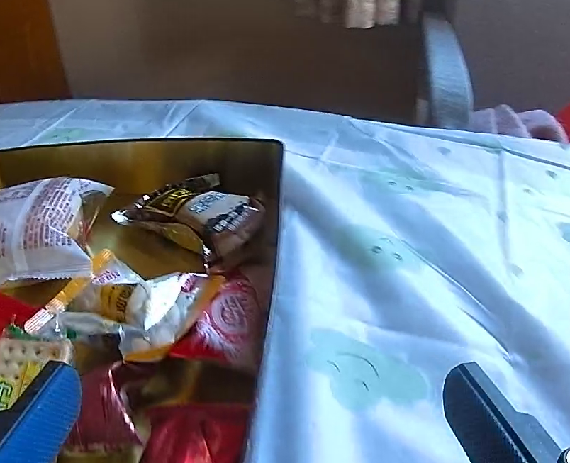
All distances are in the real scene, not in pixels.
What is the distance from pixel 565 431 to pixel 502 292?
0.339ft

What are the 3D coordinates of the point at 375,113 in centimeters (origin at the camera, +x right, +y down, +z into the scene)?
(29.8, -38.3, 136.7)

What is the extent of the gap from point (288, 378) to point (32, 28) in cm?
178.2

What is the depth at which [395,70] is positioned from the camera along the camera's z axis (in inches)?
49.16

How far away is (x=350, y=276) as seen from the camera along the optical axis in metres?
0.276

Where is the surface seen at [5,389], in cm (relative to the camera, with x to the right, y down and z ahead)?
(-13.8, 7.9, 17.3)

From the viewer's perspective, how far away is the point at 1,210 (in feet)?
0.776

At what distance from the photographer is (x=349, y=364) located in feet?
0.738

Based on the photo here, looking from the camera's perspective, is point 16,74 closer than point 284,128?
No

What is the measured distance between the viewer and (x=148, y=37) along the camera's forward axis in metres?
1.434

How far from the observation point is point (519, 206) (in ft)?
1.077

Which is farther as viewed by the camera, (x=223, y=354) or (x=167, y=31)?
(x=167, y=31)

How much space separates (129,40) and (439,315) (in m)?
1.593

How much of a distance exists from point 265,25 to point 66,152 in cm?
113.0

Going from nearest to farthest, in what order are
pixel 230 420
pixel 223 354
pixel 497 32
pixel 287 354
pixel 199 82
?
1. pixel 230 420
2. pixel 223 354
3. pixel 287 354
4. pixel 497 32
5. pixel 199 82

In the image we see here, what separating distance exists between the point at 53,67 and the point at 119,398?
1828mm

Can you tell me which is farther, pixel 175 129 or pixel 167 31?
pixel 167 31

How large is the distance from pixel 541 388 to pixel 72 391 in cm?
23.1

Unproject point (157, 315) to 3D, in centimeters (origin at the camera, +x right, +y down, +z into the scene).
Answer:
(-6.4, 4.2, 20.9)

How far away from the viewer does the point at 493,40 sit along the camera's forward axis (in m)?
0.850

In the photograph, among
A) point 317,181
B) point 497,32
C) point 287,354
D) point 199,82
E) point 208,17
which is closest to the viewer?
point 287,354

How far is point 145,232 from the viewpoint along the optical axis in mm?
314

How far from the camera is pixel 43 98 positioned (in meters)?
1.555
